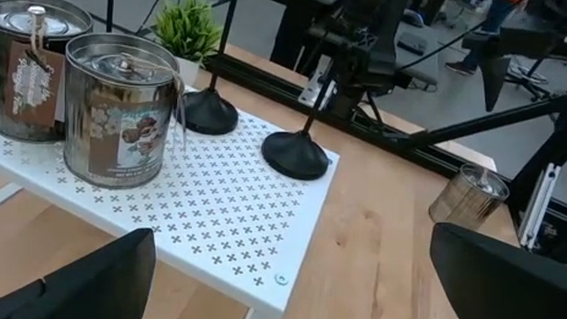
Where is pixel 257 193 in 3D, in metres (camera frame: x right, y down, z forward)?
(-0.023, 0.030, 0.341)

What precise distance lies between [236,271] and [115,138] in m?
0.12

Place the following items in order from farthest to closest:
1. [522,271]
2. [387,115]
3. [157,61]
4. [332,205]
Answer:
[387,115] > [332,205] > [157,61] > [522,271]

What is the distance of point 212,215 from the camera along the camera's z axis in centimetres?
30.2

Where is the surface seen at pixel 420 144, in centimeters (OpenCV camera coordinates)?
(25.7, -2.7, 76.7)

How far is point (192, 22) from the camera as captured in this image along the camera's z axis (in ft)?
2.07

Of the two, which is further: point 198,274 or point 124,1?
point 124,1

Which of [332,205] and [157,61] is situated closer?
[157,61]

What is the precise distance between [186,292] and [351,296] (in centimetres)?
19.3

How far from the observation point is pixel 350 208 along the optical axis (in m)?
0.60

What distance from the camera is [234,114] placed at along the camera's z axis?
0.41 meters

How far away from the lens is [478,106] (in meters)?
3.54

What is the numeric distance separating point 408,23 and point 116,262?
60.94 inches

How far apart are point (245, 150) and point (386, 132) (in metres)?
0.47

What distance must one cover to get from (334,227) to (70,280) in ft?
1.64

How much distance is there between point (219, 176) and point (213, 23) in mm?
399

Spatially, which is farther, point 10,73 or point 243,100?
point 243,100

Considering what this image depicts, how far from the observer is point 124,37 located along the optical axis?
0.28 m

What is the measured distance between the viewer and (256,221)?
312 millimetres

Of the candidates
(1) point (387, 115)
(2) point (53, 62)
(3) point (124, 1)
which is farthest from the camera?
(3) point (124, 1)

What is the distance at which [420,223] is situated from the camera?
0.63m

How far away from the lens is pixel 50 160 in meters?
0.29

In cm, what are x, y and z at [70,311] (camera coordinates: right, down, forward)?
(-3.7, 2.6, 6.4)
